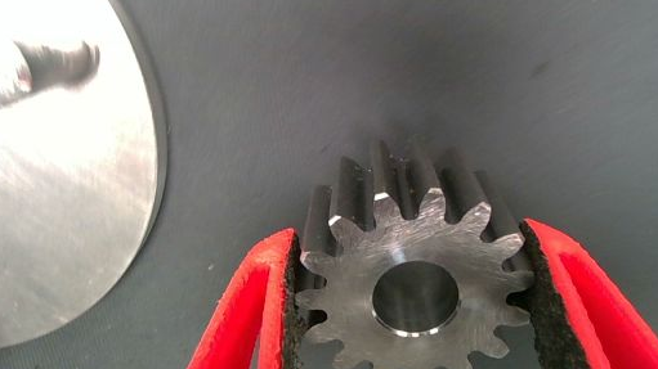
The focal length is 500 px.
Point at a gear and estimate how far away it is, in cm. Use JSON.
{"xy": [410, 248], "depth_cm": 8.2}
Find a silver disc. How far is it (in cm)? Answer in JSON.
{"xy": [52, 223], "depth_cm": 12.9}
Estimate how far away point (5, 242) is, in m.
0.131
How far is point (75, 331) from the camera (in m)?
0.148
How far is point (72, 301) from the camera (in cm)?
13.7
